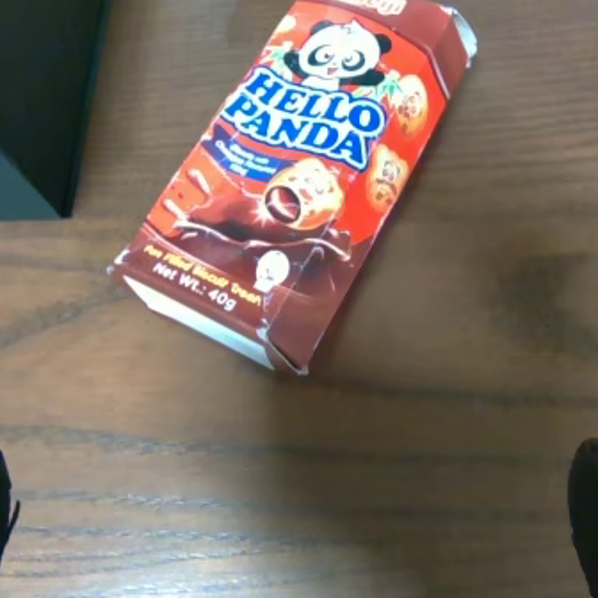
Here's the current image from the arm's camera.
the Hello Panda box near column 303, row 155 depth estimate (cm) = 18.8
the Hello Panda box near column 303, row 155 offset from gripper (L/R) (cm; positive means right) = +0.7
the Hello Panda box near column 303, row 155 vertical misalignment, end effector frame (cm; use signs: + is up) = +2.8
